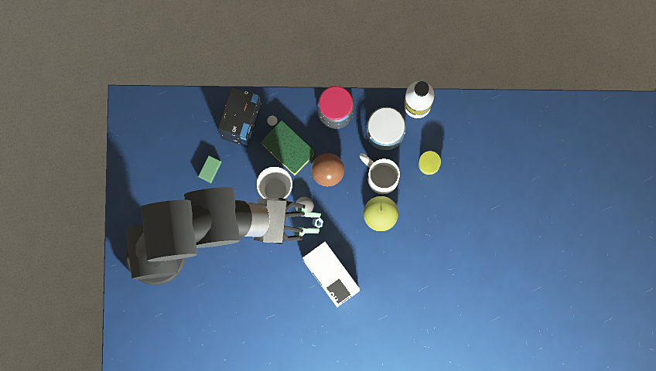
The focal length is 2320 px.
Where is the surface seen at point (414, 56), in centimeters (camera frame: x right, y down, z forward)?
(21.8, -32.6, 586.1)

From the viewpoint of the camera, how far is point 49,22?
5.871m

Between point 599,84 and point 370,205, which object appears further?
point 599,84

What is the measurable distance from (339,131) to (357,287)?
356mm

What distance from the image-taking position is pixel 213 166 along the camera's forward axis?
5.005 meters

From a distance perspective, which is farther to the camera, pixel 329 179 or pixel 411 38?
pixel 411 38

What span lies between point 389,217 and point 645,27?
123.1 cm

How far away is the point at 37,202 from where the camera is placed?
19.092 ft

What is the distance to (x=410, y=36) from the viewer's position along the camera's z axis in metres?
5.867

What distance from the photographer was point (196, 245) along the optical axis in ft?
14.798

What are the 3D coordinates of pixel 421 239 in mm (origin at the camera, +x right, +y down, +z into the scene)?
(201, 116, 5012)

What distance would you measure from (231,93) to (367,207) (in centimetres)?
38.5

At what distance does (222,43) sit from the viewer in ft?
19.241

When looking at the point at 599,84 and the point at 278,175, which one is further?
the point at 599,84

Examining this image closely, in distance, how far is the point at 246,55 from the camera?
586.1 cm

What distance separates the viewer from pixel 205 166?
5.005 meters

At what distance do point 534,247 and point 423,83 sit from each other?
1.535 ft
